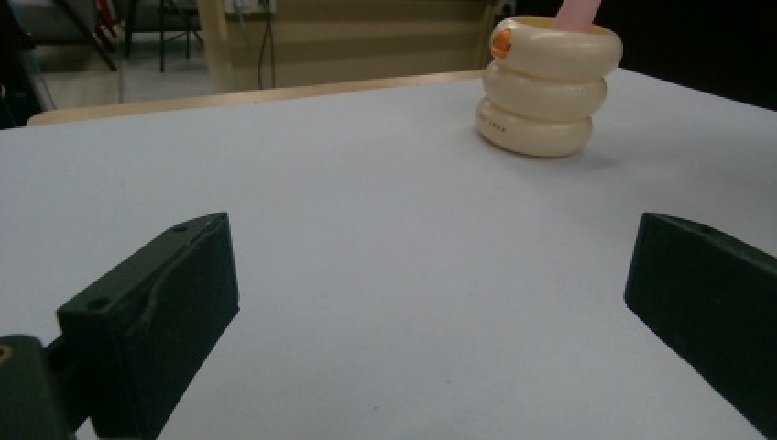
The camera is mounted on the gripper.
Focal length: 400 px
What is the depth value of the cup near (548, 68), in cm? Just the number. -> 29.5
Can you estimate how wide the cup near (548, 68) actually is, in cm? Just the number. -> 9.6
